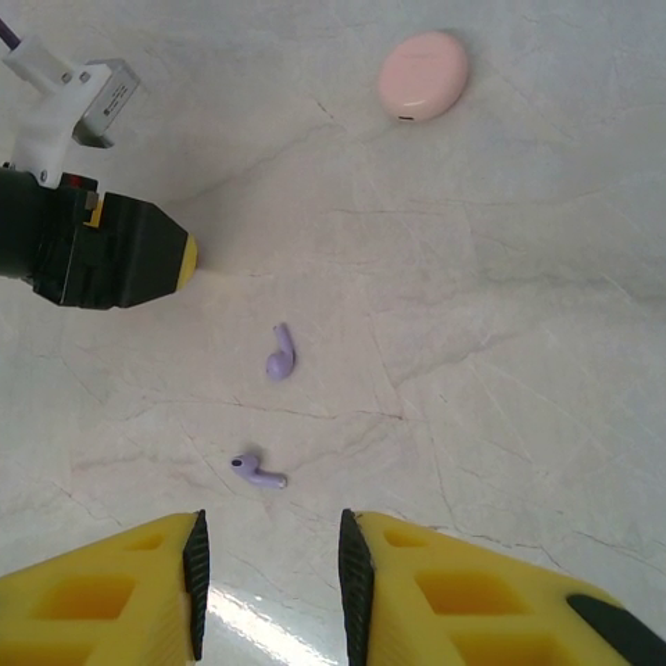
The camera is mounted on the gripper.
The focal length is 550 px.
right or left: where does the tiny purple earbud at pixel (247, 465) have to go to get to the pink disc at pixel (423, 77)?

right

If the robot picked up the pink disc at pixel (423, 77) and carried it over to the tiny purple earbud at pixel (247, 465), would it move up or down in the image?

down

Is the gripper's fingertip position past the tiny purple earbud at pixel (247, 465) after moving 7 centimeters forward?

no

